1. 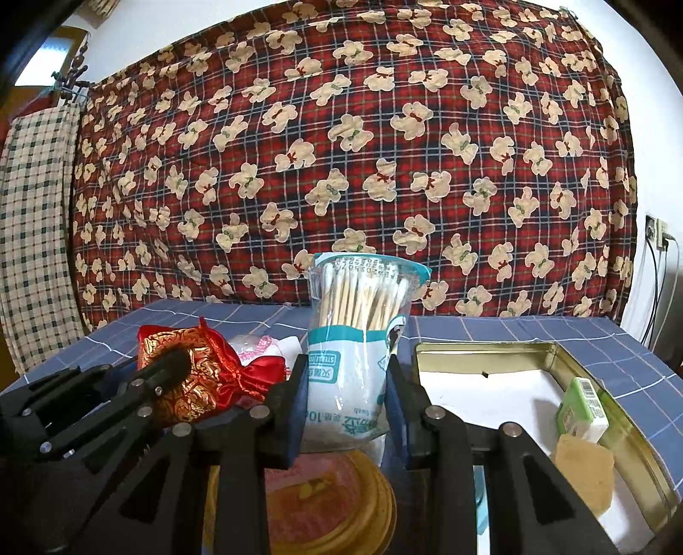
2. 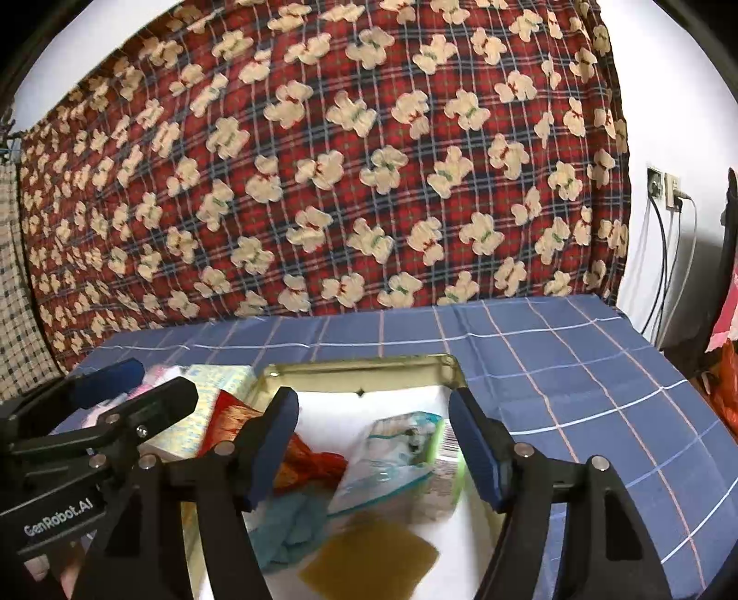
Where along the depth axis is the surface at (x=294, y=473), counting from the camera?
16.6 centimetres
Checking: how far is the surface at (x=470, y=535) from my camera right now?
14.5 centimetres
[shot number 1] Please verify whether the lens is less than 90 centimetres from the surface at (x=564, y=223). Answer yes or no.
Yes
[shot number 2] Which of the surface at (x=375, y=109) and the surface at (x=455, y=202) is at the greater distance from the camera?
The surface at (x=455, y=202)
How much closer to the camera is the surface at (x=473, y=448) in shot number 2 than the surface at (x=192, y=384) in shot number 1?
4.8 centimetres
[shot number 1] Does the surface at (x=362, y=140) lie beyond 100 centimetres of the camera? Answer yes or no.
No
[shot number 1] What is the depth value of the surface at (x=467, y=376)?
27.5 centimetres
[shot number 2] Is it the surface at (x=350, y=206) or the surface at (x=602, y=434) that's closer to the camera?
The surface at (x=602, y=434)
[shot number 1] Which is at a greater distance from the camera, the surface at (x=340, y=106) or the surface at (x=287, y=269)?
The surface at (x=287, y=269)
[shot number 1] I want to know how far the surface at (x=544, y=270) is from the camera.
43.2 centimetres
